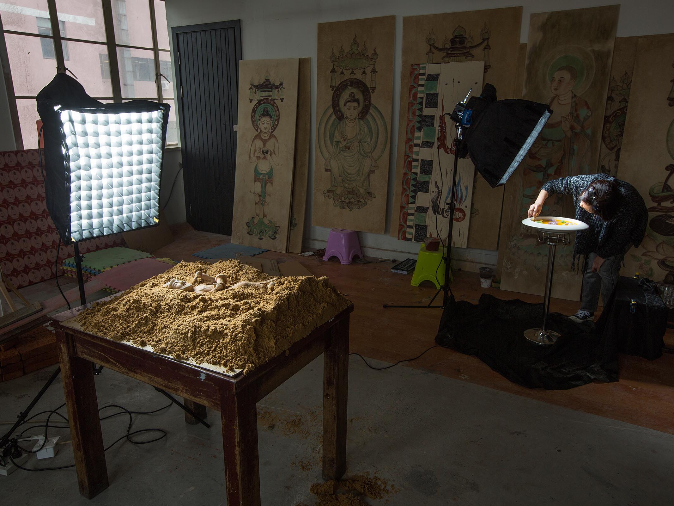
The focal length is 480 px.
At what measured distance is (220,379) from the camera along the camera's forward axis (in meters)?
1.49

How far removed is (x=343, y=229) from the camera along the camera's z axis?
5.32 metres

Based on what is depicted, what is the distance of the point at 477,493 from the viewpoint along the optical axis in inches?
82.3

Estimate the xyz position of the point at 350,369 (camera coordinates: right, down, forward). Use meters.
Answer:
(0.08, 0.75, 3.09)

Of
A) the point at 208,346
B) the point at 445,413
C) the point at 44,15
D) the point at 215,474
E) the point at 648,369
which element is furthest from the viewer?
the point at 44,15

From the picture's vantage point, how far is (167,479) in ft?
7.15

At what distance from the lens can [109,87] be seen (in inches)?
225

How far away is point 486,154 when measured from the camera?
3.56m

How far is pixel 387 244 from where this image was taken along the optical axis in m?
5.26

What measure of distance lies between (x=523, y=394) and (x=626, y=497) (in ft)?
2.72

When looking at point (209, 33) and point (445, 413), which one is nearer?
point (445, 413)

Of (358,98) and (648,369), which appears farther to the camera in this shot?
(358,98)

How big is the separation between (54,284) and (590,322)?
4.72 meters

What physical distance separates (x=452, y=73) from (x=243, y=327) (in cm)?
374

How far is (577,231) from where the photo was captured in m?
3.32

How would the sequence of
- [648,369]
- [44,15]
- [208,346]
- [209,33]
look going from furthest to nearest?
[209,33]
[44,15]
[648,369]
[208,346]

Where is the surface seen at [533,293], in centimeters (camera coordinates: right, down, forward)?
(177, 36, 435)

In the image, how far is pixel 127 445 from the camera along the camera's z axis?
241 cm

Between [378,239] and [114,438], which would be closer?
[114,438]

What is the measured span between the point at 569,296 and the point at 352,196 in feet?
7.66

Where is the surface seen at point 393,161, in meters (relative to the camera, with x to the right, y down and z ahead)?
(0.59, -0.95, 4.99)

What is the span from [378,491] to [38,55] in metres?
5.25

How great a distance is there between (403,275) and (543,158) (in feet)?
5.46
